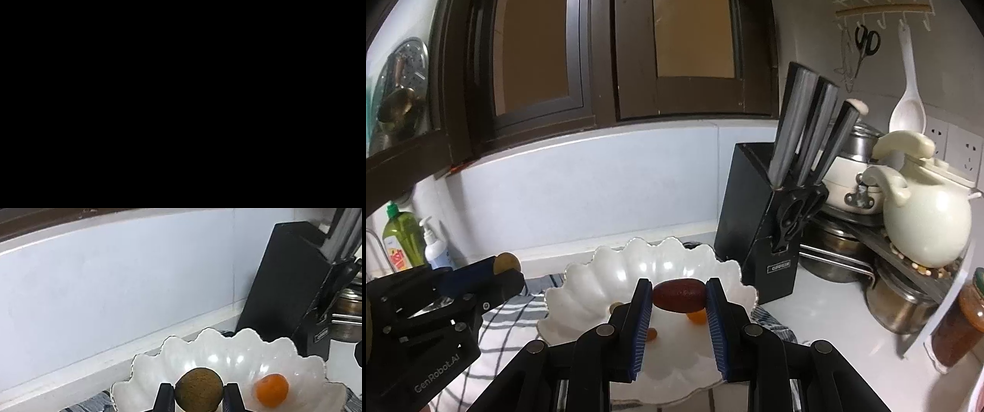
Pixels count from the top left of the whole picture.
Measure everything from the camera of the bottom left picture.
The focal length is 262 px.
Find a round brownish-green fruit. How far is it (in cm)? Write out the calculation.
Location: (198, 391)
Endpoints: (174, 391), (223, 391)
Span in pixels = 223 − 174 = 49 px
Physical span ≈ 2.2 cm
Distance from the camera = focal length × physical span / span in pixels = 262 × 2.2 / 49 = 11.8 cm
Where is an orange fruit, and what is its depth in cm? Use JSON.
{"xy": [271, 391], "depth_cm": 33.0}
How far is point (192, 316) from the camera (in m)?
0.470
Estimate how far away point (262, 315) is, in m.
0.427
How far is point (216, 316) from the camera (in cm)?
49.3
